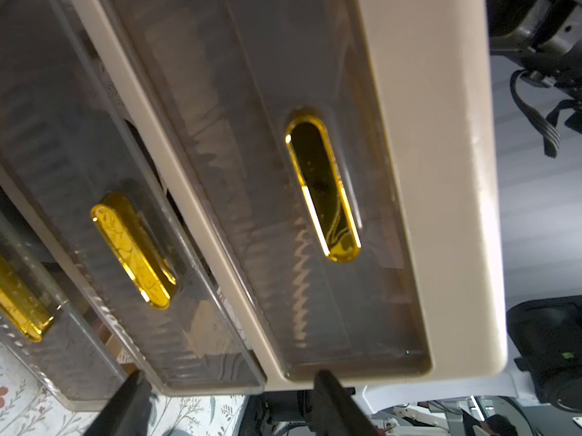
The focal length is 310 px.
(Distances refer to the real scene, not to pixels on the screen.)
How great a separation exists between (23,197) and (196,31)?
96 mm

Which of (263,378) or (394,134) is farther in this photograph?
(263,378)

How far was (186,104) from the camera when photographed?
0.299 feet

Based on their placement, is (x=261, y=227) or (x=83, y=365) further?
(x=83, y=365)

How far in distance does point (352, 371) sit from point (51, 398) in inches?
7.72

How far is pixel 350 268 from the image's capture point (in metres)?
0.118

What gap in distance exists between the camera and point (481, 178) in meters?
0.099

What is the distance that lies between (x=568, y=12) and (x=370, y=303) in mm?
176

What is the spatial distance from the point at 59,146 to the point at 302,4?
0.302ft

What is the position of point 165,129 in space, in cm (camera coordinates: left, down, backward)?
(4.0, -2.7, -9.3)

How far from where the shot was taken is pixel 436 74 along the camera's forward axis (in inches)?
3.38

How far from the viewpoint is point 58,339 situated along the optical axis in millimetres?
147

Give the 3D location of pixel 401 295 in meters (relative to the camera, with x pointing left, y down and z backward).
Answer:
(-0.038, 0.026, -0.123)

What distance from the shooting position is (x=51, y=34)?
3.17 inches

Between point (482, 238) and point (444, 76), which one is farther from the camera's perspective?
point (482, 238)

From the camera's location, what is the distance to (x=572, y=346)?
0.377m

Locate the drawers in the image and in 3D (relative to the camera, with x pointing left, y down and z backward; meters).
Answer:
(55,140), at (0.085, -0.026, -0.097)

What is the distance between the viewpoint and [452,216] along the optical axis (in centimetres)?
10.4
